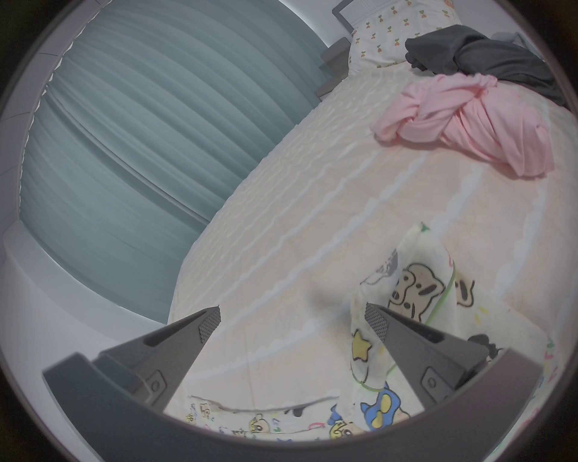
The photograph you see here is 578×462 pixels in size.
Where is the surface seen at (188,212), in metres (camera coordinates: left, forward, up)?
(0.751, 1.038, 0.142)

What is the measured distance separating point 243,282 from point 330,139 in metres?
0.40

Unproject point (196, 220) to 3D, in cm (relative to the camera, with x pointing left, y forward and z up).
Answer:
(71.1, 108.9, 8.1)

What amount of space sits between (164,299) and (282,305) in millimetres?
1914

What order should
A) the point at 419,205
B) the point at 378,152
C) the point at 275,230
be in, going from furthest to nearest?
the point at 275,230
the point at 378,152
the point at 419,205

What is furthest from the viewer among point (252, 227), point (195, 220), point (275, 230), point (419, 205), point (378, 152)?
point (195, 220)

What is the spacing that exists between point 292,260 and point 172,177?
1.12 metres

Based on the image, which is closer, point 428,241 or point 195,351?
point 195,351

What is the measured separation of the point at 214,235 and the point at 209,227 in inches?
10.21

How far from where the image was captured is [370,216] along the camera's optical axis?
17.4cm

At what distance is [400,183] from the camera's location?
16.2 centimetres

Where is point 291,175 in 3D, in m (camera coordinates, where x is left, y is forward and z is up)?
(-0.008, 0.401, 0.148)

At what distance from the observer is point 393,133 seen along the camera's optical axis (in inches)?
6.77

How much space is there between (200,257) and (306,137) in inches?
26.96

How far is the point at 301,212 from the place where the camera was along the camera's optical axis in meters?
0.28

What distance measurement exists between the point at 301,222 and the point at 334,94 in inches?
30.33

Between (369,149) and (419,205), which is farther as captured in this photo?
(369,149)

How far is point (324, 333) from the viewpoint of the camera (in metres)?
0.14

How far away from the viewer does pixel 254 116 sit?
87.9 centimetres

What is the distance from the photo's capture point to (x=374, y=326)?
0.267ft

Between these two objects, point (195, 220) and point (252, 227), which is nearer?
point (252, 227)

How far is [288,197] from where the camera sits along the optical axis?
346mm

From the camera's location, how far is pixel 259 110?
0.87m
